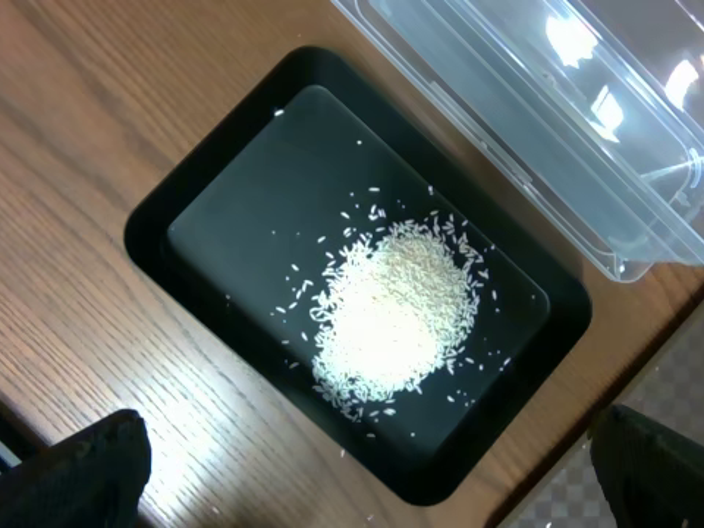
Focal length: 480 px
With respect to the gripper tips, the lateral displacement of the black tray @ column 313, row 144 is 3.9cm left.
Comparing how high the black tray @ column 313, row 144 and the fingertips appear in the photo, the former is higher.
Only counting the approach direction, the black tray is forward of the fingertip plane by 28.1cm.
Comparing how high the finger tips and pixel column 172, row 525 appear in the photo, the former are higher.
